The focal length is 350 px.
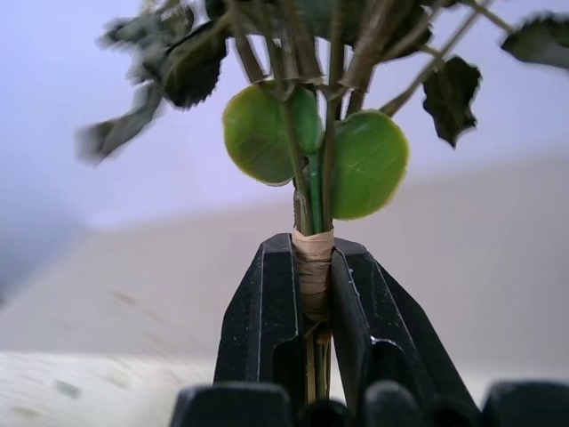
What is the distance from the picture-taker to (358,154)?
0.082 m

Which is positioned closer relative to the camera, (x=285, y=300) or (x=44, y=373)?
(x=285, y=300)

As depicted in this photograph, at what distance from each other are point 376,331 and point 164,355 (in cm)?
43.0

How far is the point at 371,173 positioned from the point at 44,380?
0.562 meters

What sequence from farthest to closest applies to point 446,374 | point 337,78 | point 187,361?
1. point 187,361
2. point 337,78
3. point 446,374

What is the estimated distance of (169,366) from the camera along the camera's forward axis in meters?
0.413

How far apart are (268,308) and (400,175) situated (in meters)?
0.045

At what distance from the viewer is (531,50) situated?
9.3cm

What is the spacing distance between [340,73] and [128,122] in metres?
0.063

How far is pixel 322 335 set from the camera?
0.283ft

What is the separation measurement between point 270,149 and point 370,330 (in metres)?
0.044

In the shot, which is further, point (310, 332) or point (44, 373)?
point (44, 373)

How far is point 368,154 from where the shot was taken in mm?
82

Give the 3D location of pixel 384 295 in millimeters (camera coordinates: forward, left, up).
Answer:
(70, -21, -17)

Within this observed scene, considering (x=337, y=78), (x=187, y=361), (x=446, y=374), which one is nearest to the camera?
(x=446, y=374)

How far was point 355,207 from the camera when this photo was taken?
83mm

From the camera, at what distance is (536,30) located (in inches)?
3.54

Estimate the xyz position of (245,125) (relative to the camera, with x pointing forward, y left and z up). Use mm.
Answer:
(81, 8, 20)

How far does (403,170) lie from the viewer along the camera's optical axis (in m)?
0.084

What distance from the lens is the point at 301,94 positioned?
0.259ft

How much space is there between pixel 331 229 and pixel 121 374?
44.4 centimetres

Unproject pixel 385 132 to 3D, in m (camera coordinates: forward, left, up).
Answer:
(0.083, -0.025, 0.019)

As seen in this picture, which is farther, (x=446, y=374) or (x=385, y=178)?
(x=385, y=178)
